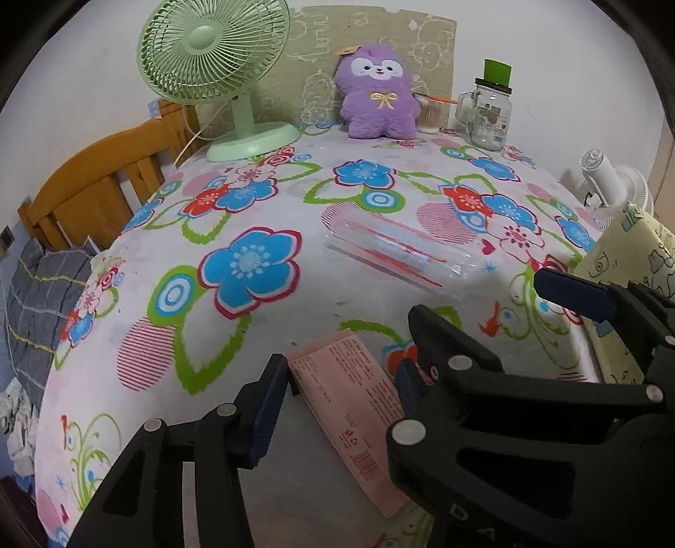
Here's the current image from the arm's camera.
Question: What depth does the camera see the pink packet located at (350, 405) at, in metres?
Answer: Approximately 0.107 metres

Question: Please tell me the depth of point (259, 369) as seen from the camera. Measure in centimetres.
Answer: Approximately 13.5 centimetres

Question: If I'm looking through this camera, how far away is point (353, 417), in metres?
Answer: Approximately 0.104 metres

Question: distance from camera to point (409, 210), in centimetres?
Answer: Approximately 22.6 centimetres

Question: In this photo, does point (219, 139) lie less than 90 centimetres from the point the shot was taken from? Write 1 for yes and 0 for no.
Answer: 1

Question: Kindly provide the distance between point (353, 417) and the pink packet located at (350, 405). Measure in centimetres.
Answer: Approximately 0.6 centimetres

